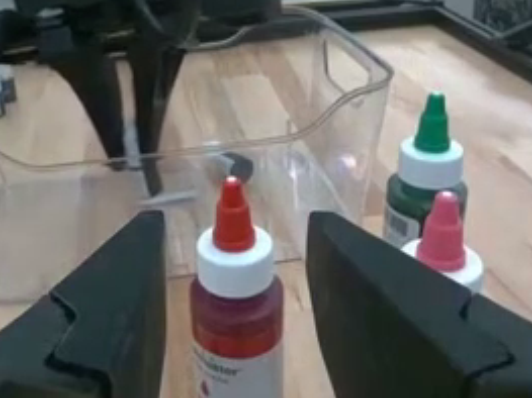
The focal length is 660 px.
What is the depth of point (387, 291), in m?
0.076
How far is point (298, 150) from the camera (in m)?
0.355
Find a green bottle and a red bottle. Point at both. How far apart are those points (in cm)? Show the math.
Green bottle: at (429, 158), depth ≈ 28.6 cm
Red bottle: at (237, 291), depth ≈ 22.3 cm
Gap across the image ≈ 9.9 cm
Depth gap = 28.6 - 22.3 = 6.3 cm
Straight-line distance = sqrt(gap across the image^2 + depth gap^2) = sqrt(9.9^2 + 6.3^2) = 11.7 cm
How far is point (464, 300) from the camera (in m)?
0.073
